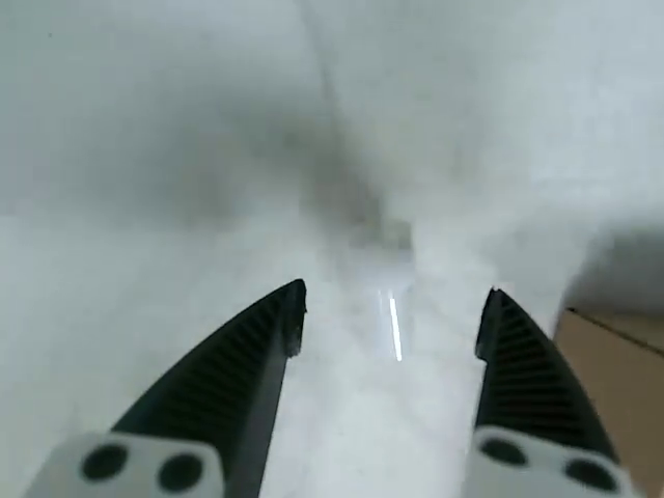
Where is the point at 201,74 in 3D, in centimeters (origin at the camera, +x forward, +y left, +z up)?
(13.9, 4.2, 5.2)

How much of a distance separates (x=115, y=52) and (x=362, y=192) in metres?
0.083

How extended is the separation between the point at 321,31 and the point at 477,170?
0.226 feet

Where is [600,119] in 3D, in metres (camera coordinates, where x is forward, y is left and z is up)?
(0.170, -0.093, 0.047)

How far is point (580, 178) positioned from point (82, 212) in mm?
167

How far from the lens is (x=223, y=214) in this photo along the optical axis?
14.7 cm

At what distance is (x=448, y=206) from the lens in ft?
0.531

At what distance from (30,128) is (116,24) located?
0.038 m

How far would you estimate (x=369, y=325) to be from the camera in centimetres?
16.2

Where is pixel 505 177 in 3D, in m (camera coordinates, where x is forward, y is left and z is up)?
(0.165, -0.057, 0.025)

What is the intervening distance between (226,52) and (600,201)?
5.56 inches

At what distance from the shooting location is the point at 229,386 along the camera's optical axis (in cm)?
9.5

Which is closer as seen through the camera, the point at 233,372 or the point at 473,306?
the point at 233,372

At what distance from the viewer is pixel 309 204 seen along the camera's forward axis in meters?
0.152

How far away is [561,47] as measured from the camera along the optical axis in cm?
16.2

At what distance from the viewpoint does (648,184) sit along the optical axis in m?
0.179

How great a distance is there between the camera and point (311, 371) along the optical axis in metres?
0.160

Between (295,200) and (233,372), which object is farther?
(295,200)

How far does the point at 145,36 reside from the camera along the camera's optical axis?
134mm

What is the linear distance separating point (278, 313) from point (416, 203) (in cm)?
6.6

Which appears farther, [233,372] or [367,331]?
[367,331]
